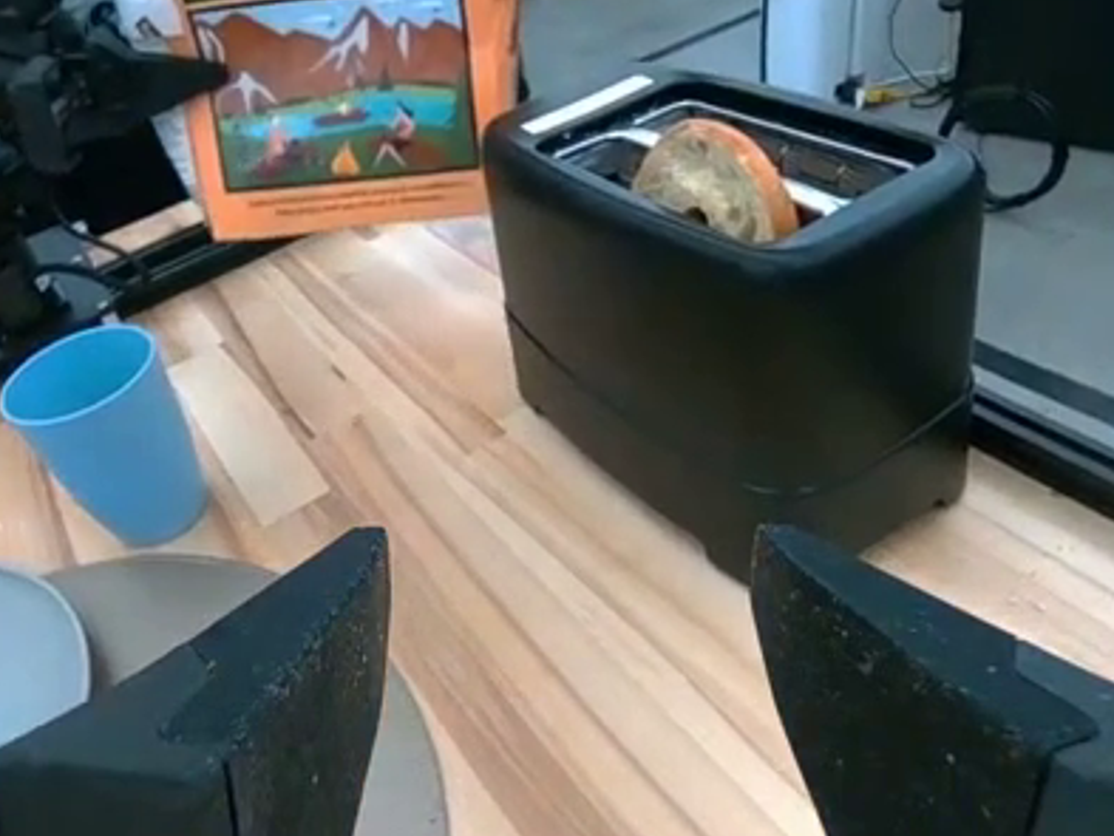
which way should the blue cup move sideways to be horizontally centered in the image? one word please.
Right
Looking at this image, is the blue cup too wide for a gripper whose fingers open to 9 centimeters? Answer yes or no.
No
